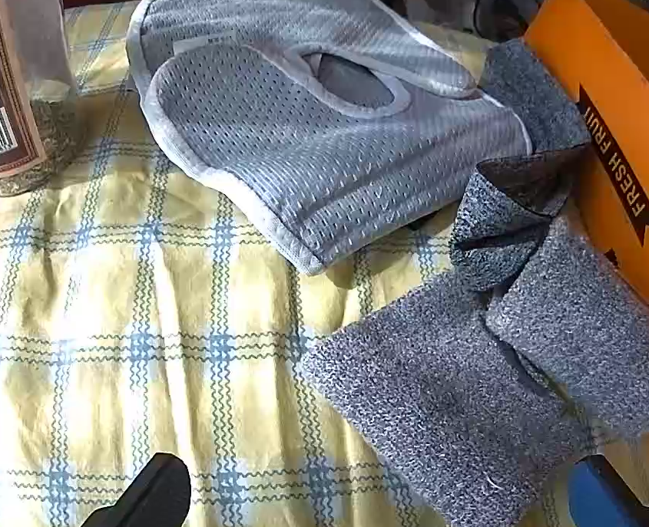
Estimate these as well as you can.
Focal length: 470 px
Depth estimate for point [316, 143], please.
18 centimetres.
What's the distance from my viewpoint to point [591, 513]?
About 8 centimetres.
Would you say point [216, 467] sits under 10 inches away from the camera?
Yes
